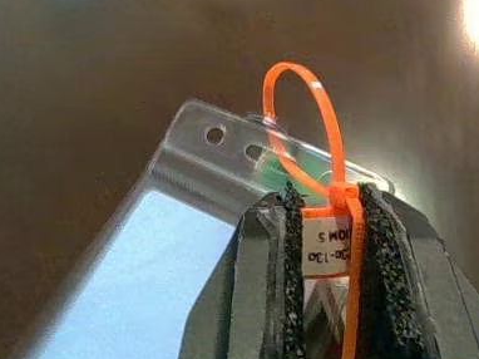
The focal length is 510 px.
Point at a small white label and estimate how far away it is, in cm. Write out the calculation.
Location: (327, 234)
Opposite edges: (326, 217), (326, 276)
Apparent size = 276 - 217 = 59 px
Actual size ≈ 1.2 cm
Distance from the camera = focal length * actual size / apparent size = 510 * 1.2 / 59 = 10.4 cm
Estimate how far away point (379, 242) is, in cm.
8.4
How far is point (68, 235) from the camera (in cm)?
14.4
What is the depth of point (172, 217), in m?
0.142
